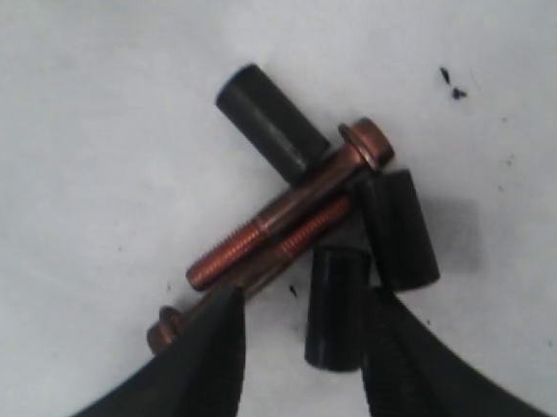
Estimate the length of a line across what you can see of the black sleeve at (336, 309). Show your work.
Physical size ~ 3.6 cm
Edge pixels: (331, 370), (343, 246)
Apparent size = sqrt((343 - 331)**2 + (370 - 246)**2) = 125 px
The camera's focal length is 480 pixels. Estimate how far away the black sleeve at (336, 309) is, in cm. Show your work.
Distance from the camera = focal length * physical size / apparent size = 480 * 3.6 / 125 = 13.8 cm
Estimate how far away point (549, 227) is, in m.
0.16
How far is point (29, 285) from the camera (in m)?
0.15
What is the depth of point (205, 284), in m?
0.15
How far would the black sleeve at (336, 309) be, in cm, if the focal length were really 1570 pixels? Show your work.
Distance from the camera = focal length * physical size / apparent size = 1570 * 3.6 / 125 = 45.2 cm
